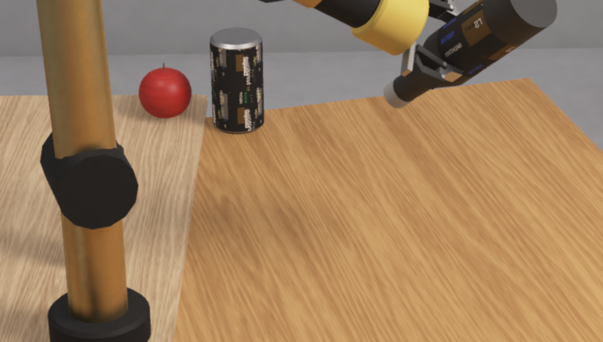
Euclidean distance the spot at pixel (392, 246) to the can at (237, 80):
1.1 ft.
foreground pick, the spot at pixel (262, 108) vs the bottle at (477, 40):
The bottle at (477, 40).
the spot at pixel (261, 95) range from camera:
6.9 ft.
